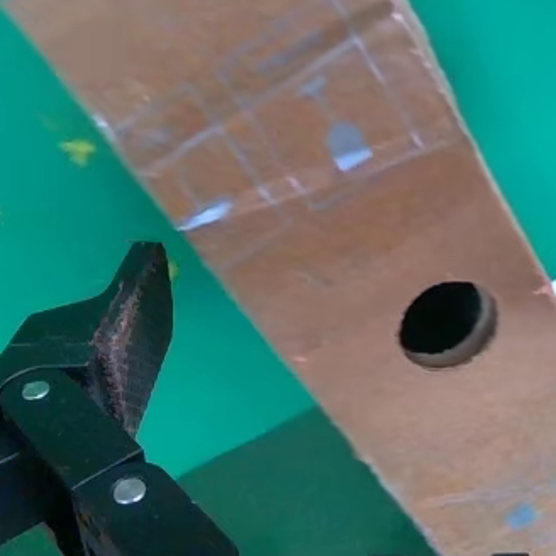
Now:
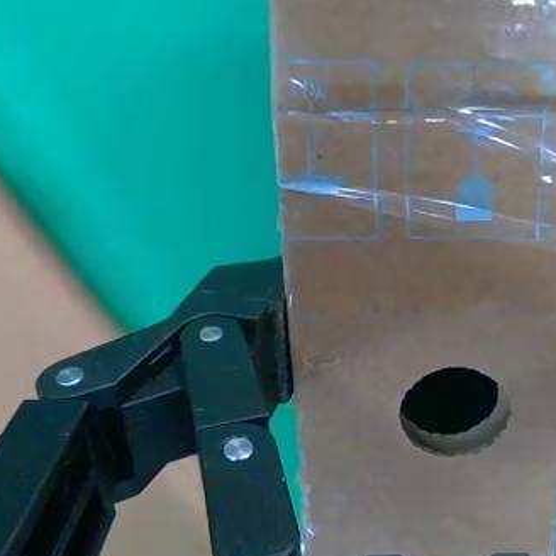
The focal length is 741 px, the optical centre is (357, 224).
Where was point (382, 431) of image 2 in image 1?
moved
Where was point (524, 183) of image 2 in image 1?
moved
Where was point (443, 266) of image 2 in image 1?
moved
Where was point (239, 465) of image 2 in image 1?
on the gripper
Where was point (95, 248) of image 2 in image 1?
out of view
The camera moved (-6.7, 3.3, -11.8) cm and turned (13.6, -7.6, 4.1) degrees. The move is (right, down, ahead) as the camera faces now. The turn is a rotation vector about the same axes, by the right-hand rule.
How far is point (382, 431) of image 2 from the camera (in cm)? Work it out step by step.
Same point in image 1: it moved, so can't triangulate
Depth by eye ≈ 14.2 cm
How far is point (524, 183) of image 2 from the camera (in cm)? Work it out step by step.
Same point in image 1: it moved, so can't triangulate
Depth by eye ≈ 12.3 cm
